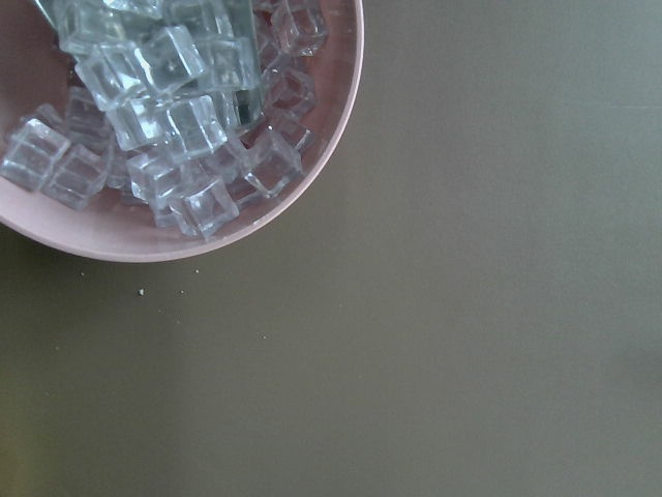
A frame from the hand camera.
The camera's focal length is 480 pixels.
- camera-to-spot at (324, 419) distance: 33 cm.
- camera-to-spot at (395, 239) distance: 32 cm.
- camera-to-spot at (330, 409) distance: 33 cm.
- camera-to-spot at (206, 84) distance: 21 cm.
- camera-to-spot at (624, 438) distance: 35 cm.
